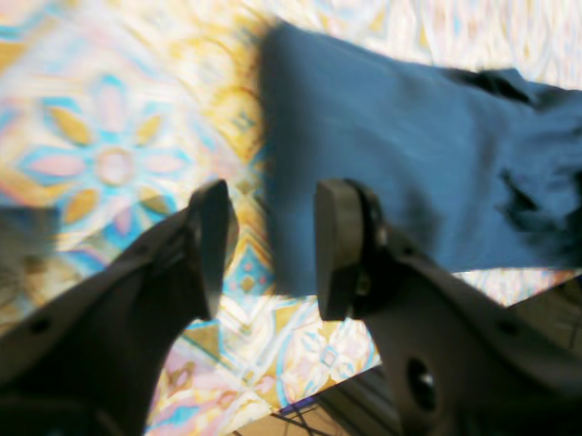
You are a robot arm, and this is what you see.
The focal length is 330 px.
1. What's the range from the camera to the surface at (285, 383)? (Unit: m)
Roughly 0.207 m from the viewpoint.
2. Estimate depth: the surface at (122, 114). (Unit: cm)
Somewhere near 14.0 cm.
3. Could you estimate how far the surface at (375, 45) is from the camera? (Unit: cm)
Estimated at 21.5 cm.
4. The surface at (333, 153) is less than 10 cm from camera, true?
No
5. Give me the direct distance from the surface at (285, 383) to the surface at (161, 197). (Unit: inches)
Roughly 5.5 in.
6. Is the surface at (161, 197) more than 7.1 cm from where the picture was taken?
Yes
